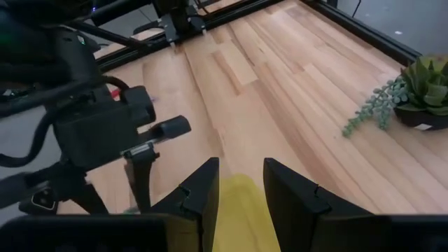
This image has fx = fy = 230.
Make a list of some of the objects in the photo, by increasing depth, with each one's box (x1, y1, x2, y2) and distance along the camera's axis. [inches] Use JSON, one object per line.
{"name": "green potted succulent", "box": [342, 57, 448, 137], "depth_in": 11.8}
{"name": "yellow cloth", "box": [213, 174, 280, 252], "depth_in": 12.9}

